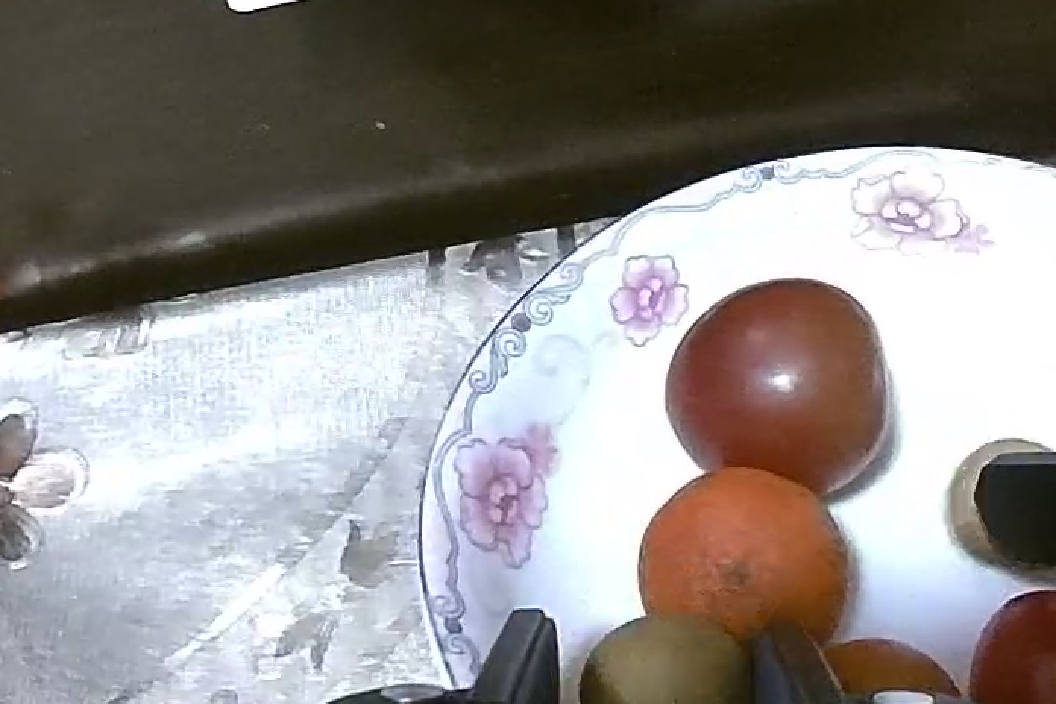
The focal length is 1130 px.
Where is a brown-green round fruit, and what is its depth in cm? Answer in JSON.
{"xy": [668, 678], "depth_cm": 14.8}
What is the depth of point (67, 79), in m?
0.220
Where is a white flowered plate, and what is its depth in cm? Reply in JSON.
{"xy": [1006, 281], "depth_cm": 24.1}
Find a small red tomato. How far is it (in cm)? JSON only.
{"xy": [1040, 671], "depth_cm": 16.3}
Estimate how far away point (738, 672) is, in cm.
15.2
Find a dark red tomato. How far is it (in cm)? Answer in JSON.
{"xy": [779, 384], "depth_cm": 19.3}
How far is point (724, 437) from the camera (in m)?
0.196
